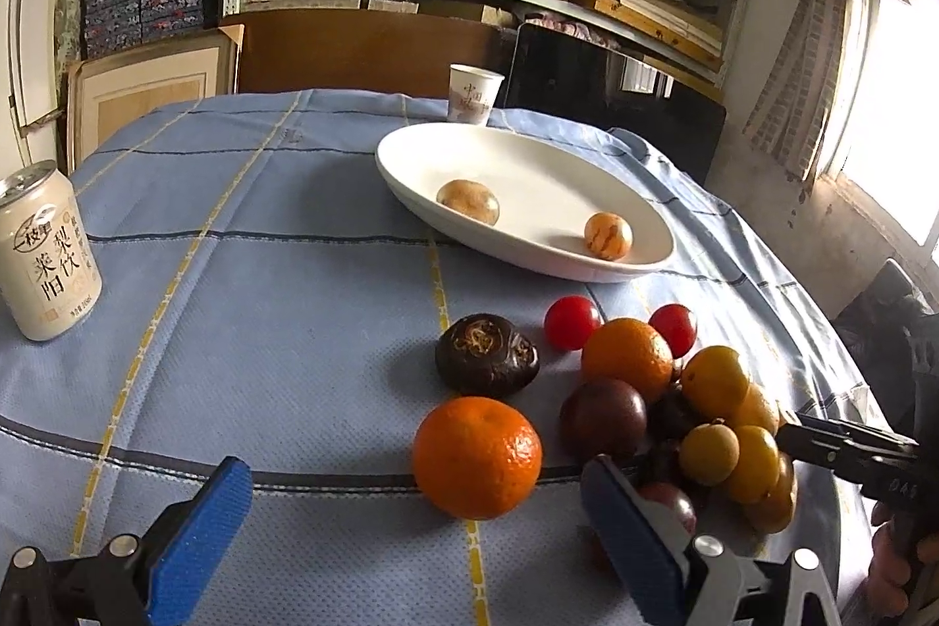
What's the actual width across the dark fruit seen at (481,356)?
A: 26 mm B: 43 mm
B
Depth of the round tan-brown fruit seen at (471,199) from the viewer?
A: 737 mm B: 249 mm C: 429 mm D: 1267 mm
B
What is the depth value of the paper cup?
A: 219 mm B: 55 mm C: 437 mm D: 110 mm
C
